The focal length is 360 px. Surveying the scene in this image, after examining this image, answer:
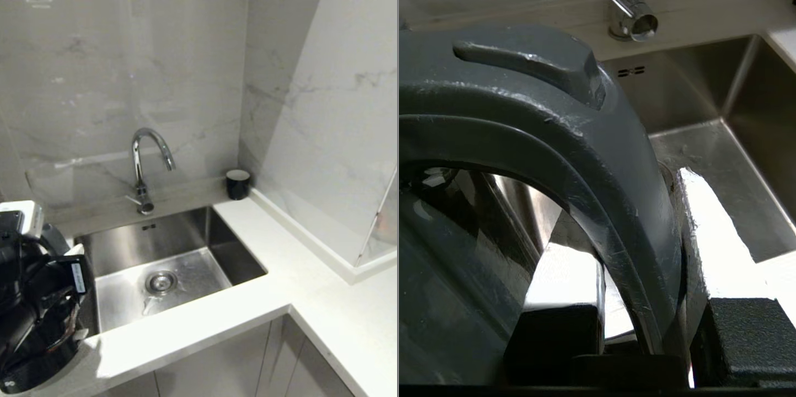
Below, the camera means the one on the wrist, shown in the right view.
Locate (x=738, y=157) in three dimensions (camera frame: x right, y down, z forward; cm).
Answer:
(30.4, -8.7, 76.7)

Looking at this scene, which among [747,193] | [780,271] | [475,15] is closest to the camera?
[780,271]

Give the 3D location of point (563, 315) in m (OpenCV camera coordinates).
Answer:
(-0.007, 0.025, 0.076)

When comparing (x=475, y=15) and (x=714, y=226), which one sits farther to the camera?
(x=475, y=15)

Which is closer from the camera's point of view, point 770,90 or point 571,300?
point 571,300

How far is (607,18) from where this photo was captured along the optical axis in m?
0.602

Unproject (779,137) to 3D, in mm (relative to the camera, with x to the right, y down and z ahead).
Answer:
(332, -111, 648)

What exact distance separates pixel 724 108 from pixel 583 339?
30.99 inches

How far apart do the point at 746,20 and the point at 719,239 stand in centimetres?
70.3

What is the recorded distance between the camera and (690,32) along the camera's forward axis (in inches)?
25.02

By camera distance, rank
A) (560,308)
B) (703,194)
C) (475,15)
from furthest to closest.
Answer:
1. (475,15)
2. (703,194)
3. (560,308)

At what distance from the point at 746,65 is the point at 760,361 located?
0.722 meters

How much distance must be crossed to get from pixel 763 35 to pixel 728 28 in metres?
0.063

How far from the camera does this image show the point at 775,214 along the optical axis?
2.270 ft

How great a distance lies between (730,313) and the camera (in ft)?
0.232

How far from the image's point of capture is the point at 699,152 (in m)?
0.776

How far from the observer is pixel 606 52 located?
1.966ft

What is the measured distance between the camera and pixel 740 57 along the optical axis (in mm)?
672

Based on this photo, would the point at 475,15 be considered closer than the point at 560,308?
No

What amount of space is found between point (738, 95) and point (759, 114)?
0.068 metres

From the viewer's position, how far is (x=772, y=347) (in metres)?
0.064

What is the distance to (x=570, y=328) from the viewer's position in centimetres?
7.4

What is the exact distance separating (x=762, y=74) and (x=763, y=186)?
21.7 cm
